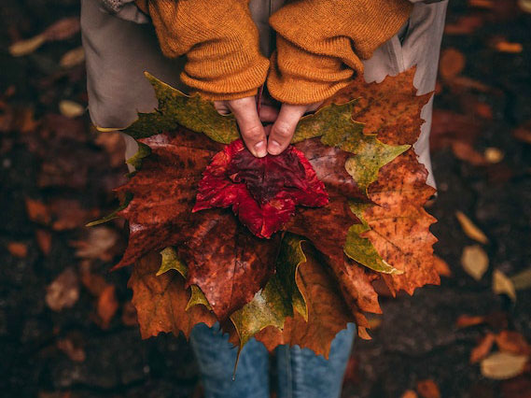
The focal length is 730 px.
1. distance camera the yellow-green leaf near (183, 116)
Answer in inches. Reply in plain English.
Roughly 26.3 in.
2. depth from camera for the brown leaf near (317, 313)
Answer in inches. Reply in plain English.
I'd estimate 28.4 in.
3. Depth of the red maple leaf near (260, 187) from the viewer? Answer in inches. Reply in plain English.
It's 27.0 in away.
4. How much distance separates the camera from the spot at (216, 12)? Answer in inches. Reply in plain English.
It's about 27.6 in away.
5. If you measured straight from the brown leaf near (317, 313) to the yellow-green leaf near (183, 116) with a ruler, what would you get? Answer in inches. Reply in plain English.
That's roughly 9.2 in.
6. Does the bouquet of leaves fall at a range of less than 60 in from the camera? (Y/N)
Y
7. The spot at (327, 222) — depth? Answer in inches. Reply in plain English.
Approximately 26.6 in.
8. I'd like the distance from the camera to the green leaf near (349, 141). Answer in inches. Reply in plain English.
About 26.9 in.
